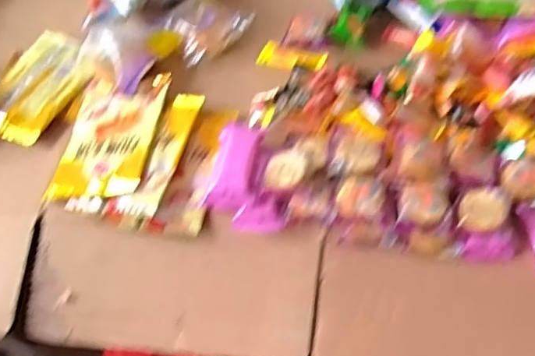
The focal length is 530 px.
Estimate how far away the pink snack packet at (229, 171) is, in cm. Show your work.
Edge pixels: (242, 123), (226, 210)
Actual size: about 8.8 cm
Size in pixels = sqrt((242 - 226)^2 + (210 - 123)^2) = 88 px
Depth = focal length * actual size / size in pixels = 530 * 8.8 / 88 = 53.0 cm
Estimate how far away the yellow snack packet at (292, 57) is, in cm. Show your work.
Edge pixels: (260, 51), (324, 64)
Actual size: about 7.7 cm
Size in pixels = sqrt((324 - 260)^2 + (64 - 51)^2) = 65 px
Depth = focal length * actual size / size in pixels = 530 * 7.7 / 65 = 62.8 cm
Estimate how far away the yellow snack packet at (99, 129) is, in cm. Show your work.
Edge pixels: (169, 73), (44, 200)
Actual size: about 19.1 cm
Size in pixels = sqrt((169 - 44)^2 + (200 - 73)^2) = 178 px
Depth = focal length * actual size / size in pixels = 530 * 19.1 / 178 = 56.9 cm
